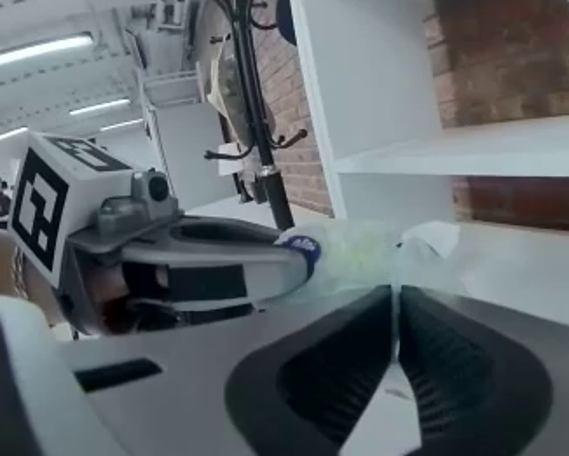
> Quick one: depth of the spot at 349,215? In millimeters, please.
325 millimeters
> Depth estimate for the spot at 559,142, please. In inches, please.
4.0 inches
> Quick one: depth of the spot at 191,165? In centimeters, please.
220.2 centimeters
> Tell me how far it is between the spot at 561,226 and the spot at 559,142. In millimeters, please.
346 millimeters
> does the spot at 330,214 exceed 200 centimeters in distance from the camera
no
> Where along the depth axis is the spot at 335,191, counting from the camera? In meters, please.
0.323 meters
